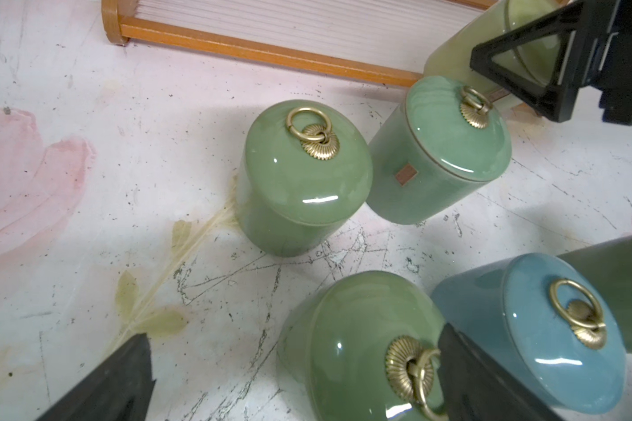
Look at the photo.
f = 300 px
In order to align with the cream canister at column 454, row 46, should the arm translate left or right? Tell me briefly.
The cream canister at column 454, row 46? right.
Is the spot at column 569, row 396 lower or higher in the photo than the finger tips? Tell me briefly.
The spot at column 569, row 396 is lower in the photo.
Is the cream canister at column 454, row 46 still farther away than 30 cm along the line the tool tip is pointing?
no
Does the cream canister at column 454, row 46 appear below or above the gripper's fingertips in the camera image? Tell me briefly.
In the camera image, the cream canister at column 454, row 46 is above the gripper's fingertips.
